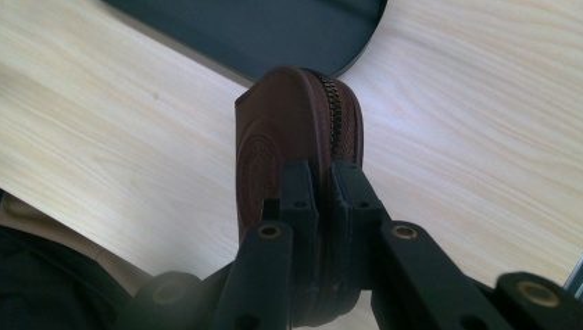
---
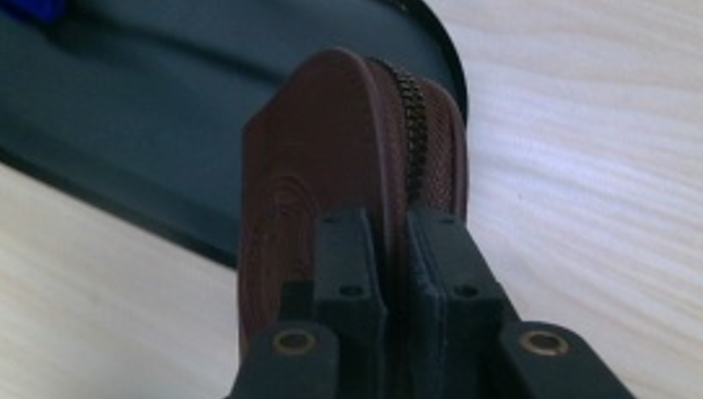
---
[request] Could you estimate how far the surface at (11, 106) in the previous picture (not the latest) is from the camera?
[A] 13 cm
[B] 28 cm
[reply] B
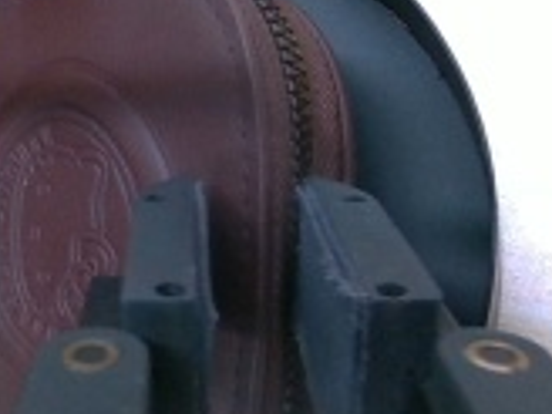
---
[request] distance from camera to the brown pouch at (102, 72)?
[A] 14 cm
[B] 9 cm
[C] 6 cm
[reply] A
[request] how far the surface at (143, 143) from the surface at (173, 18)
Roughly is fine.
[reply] 2 cm
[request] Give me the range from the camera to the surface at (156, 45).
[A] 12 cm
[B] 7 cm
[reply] A
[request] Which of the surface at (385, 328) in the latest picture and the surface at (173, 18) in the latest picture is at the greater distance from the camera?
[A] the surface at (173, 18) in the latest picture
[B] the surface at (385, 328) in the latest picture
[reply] A
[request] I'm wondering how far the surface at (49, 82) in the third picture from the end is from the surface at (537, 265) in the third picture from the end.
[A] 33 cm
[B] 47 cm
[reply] B
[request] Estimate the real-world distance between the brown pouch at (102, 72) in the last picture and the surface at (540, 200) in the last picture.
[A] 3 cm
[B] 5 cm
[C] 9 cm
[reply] C
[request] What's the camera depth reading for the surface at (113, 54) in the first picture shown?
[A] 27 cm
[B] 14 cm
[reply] A
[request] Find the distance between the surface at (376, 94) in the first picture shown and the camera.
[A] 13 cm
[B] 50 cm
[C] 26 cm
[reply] C
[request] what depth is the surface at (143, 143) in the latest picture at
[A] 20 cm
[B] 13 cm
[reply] B
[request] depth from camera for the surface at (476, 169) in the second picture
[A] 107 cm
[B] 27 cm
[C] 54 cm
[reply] B
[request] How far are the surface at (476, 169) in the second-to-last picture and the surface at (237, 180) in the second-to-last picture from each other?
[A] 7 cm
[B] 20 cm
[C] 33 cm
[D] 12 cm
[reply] D
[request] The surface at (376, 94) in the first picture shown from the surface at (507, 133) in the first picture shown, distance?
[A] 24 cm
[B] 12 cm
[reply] B
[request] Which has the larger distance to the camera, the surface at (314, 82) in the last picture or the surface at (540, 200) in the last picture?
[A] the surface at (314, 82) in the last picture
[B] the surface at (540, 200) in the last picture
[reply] B
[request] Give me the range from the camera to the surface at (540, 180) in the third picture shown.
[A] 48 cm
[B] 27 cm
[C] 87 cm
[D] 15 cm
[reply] D
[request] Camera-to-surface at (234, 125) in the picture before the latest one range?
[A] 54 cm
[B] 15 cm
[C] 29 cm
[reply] C
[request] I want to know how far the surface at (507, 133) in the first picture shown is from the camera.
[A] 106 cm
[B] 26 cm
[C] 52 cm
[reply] B
